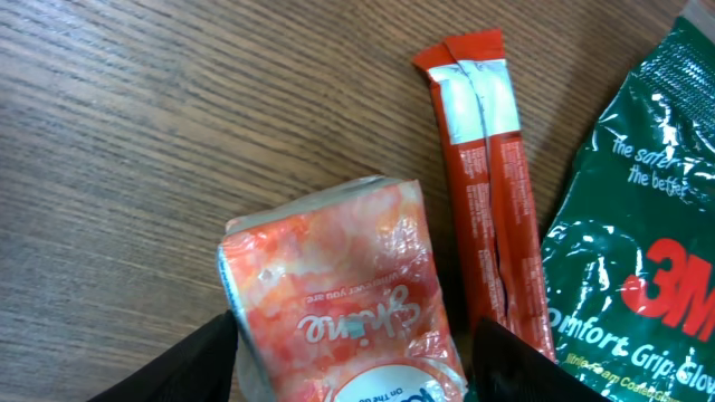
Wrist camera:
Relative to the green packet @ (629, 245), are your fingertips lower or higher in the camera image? In the camera image, the fingertips appear lower than the green packet @ (629, 245).
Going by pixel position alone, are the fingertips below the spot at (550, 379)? No.
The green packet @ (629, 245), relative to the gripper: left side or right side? Right for the green packet @ (629, 245).
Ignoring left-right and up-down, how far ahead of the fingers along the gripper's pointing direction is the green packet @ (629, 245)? Around 4.3cm forward.
